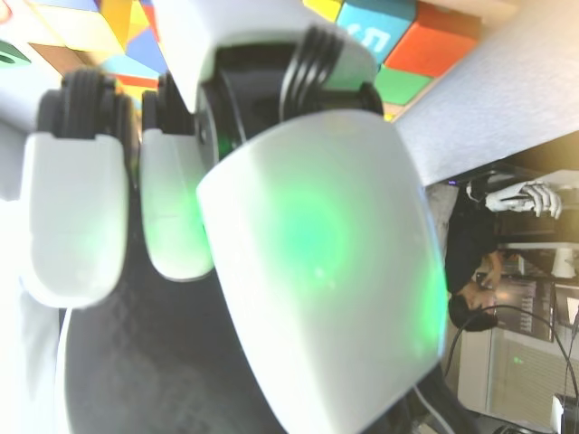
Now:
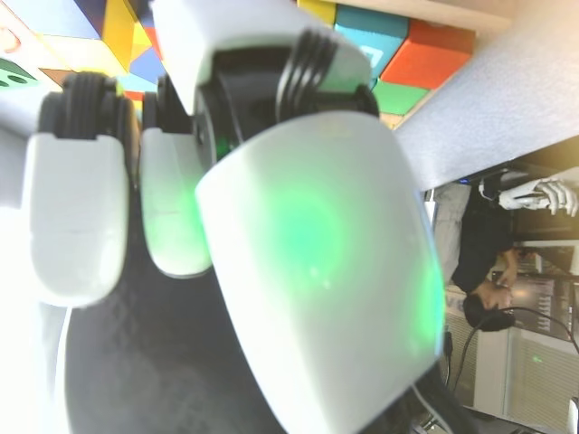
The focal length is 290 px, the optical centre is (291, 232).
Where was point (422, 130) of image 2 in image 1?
[417, 126]
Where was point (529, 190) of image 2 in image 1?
[515, 192]
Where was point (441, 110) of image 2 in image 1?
[437, 105]
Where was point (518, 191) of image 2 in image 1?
[505, 193]
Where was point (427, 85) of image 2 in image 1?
[430, 73]
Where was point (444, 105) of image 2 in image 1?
[441, 99]
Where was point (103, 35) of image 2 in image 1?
[101, 7]
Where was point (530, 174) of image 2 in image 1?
[516, 177]
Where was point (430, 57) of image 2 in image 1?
[436, 42]
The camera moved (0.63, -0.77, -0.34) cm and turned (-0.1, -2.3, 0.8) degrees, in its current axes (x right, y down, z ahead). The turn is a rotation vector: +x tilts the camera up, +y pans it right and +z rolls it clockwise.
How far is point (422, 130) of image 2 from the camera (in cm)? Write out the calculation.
In image 1: (417, 126)
Lens distortion: small
With the camera's turn undone = (417, 126) rotated by (0.1, 2.3, -0.8) degrees = (430, 122)
Shift in x = 430 − 422 = 8 px, too small to triangulate
Estimated depth ≈ 28.2 cm
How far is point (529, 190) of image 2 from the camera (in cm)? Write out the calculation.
In image 1: (515, 192)
Lens distortion: too large to triangulate
Estimated depth ≈ 94.7 cm
